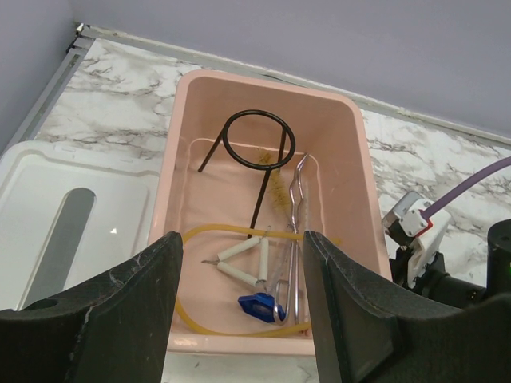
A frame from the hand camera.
Q: Should an alarm that triggers when the white lid at (39,215) is left of the gripper in the camera view stay silent?
A: no
Q: If I tell a helper to swap the white lid at (39,215) with the small brush at (276,187), in which direction would they carry the small brush at (276,187) across the image, right or left?
A: left
Q: If a waterline drawn on the image rose steadily from its bottom edge, which of the white pipe triangle at (247,258) or the small brush at (276,187) would it reach last?
A: the small brush
